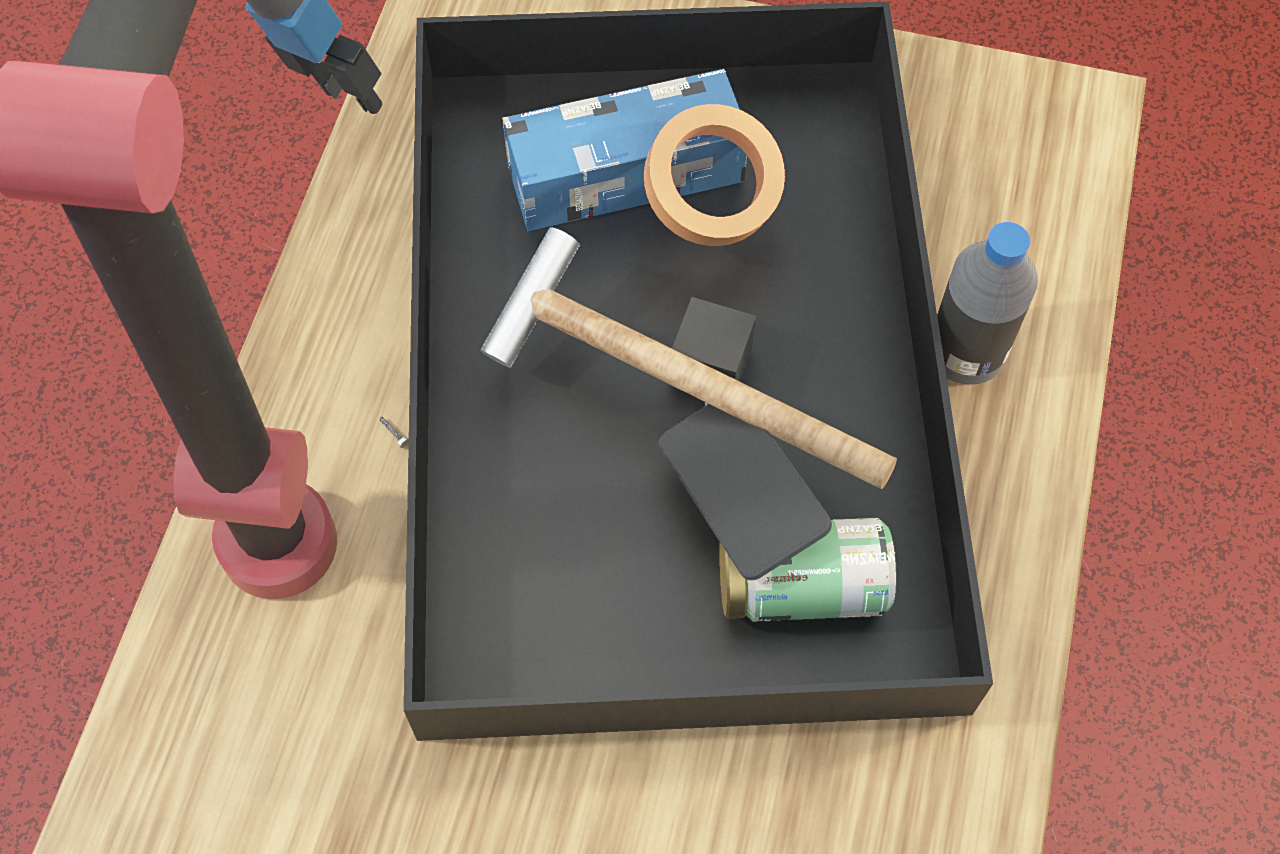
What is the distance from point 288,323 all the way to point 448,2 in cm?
35.5

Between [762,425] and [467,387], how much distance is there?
0.249 m

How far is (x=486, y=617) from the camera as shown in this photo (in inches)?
46.44

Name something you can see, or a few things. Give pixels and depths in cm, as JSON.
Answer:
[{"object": "box", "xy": [613, 150], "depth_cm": 128.8}]

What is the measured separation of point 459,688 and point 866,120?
607mm

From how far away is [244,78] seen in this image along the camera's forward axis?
8.180 feet

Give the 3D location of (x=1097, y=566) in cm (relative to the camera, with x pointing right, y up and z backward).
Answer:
(61.2, -18.7, -213.2)

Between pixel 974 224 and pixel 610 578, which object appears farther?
pixel 974 224

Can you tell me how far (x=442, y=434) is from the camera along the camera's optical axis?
124.7cm

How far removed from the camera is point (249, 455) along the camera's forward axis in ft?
3.385

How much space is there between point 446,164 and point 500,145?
0.050 m

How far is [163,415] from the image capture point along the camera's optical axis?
7.308 ft

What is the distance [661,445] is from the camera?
119.4 centimetres

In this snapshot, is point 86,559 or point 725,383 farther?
point 86,559

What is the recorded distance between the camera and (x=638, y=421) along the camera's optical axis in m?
1.253

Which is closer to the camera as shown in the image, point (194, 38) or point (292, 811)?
point (292, 811)

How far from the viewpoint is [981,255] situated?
1162mm

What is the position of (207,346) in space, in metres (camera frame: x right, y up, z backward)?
(-0.249, 0.046, -0.919)
